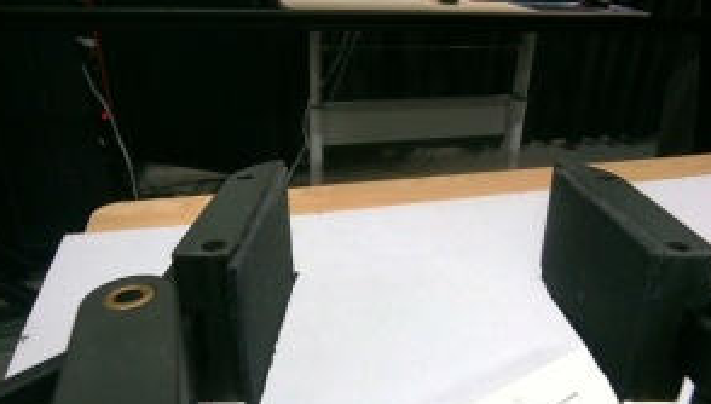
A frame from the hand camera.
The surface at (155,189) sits 210 centimetres from the camera.
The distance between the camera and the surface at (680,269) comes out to 7 centimetres.
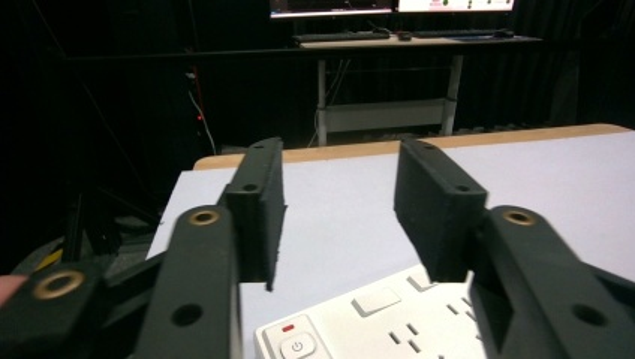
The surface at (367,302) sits 21 centimetres from the camera.
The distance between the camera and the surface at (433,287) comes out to 22 centimetres.
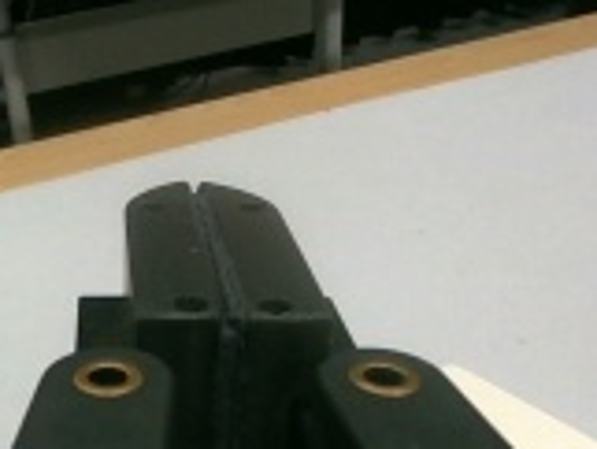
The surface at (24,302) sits 31 centimetres from the camera.
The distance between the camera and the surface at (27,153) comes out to 48 centimetres.
